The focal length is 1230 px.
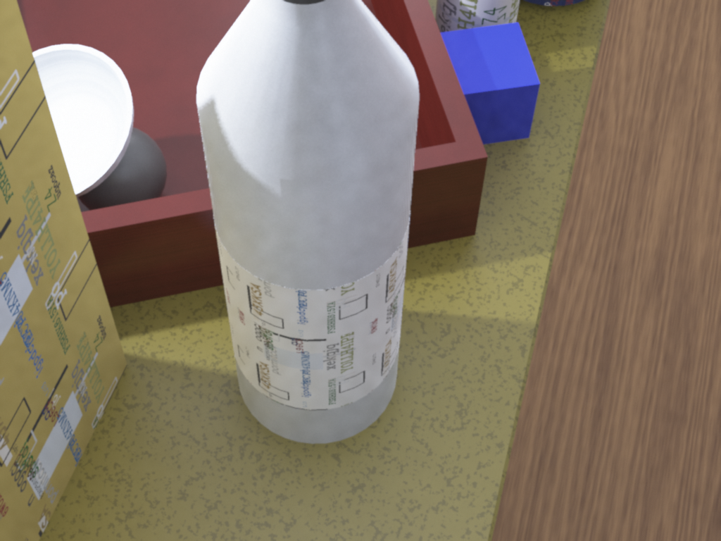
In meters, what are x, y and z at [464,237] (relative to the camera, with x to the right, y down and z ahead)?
(0.062, -0.020, 0.733)

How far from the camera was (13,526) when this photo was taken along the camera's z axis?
1.932 feet

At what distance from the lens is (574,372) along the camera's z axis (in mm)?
1473

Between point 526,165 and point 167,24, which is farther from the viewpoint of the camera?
point 167,24

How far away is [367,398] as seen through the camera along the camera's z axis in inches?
24.98

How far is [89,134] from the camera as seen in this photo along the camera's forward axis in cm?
69.3

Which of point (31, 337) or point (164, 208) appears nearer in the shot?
point (31, 337)

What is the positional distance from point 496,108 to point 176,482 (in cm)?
29.2

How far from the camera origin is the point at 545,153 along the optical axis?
2.521 feet

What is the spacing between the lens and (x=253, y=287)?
542 millimetres

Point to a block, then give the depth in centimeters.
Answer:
[496,79], 73.3 centimeters

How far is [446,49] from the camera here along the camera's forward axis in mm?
713

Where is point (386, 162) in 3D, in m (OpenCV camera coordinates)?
(0.010, -0.042, 0.475)

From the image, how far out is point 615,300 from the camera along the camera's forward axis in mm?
1529

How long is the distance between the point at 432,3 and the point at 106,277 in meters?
0.309

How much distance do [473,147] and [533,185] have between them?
93 millimetres

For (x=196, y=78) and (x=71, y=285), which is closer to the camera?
(x=71, y=285)
